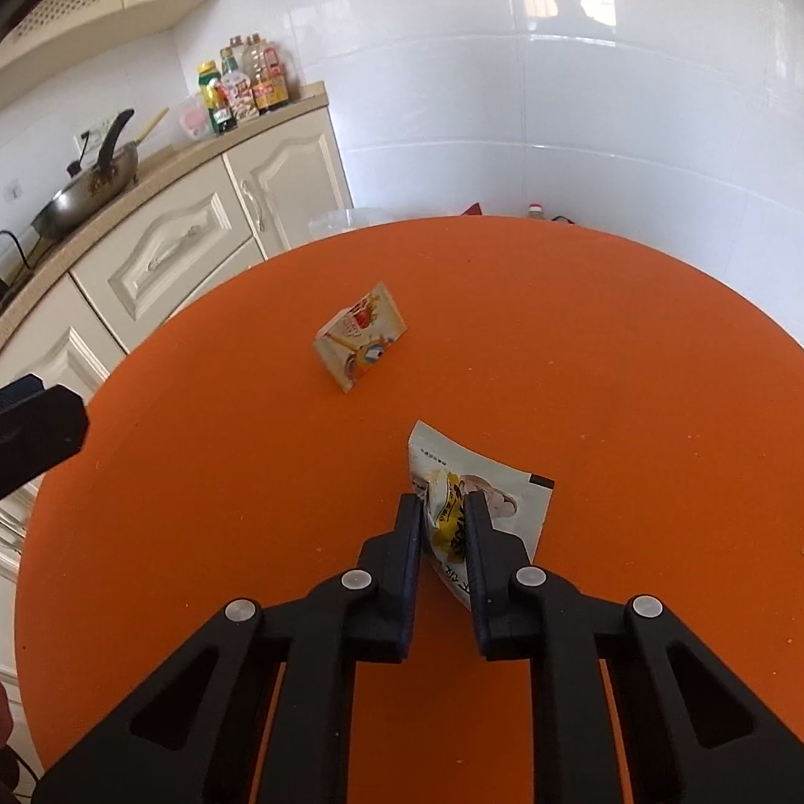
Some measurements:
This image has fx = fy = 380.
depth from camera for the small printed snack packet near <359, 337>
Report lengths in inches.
7 inches
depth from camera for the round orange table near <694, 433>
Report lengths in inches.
6 inches
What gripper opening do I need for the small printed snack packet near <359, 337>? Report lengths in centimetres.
3 centimetres
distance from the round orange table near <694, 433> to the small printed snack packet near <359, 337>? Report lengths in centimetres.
16 centimetres
